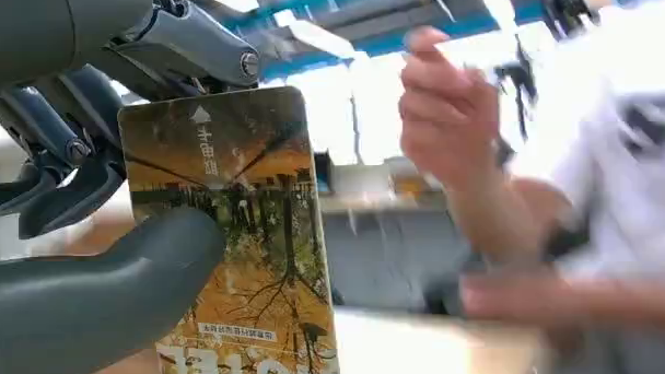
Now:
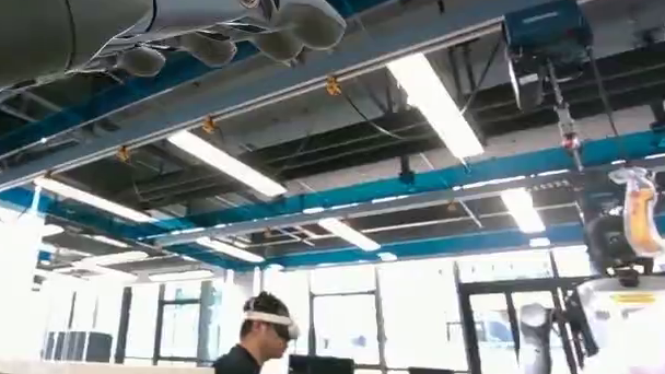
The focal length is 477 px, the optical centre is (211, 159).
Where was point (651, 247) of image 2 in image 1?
out of view
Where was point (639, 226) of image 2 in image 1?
out of view
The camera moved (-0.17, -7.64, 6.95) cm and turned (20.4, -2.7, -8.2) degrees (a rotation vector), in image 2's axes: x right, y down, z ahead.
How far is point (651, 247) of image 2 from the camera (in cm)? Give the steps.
Match in image 1: out of view, so can't triangulate
Depth by eye ≈ 151.4 cm
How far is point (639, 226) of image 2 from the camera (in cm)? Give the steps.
Match in image 1: out of view, so can't triangulate
Depth by eye ≈ 155.1 cm
